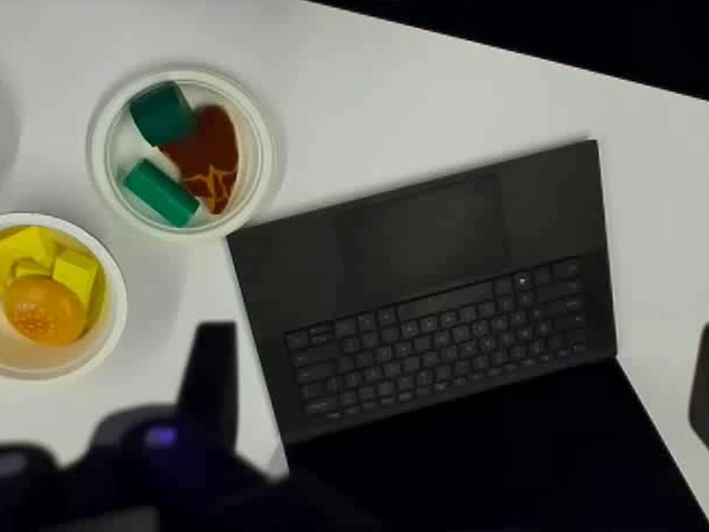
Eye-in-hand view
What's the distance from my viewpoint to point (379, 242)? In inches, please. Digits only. 30.7
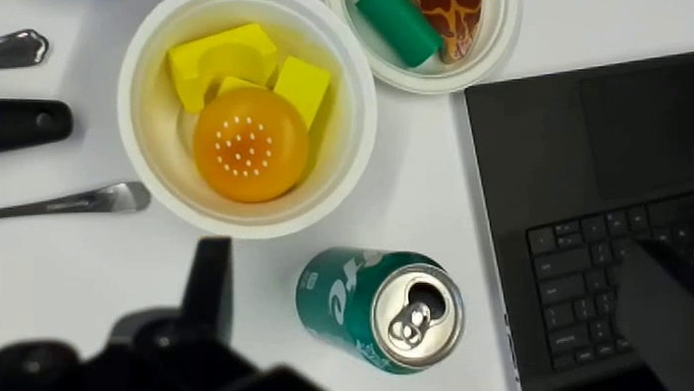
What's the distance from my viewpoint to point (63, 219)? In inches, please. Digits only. 17.1
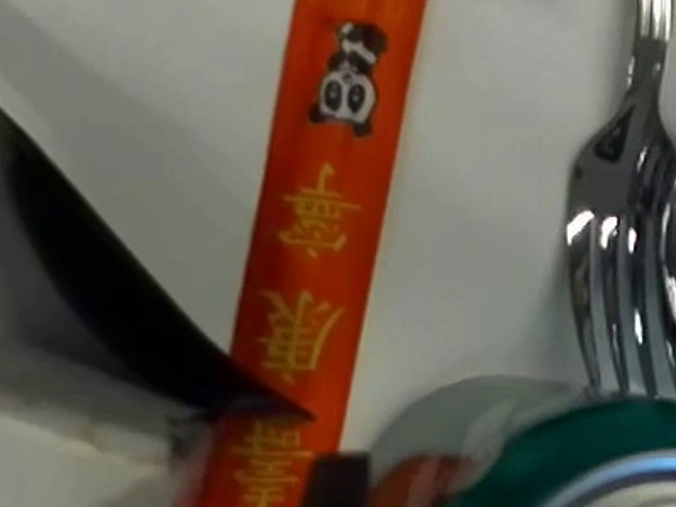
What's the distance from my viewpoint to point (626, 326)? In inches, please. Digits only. 10.8
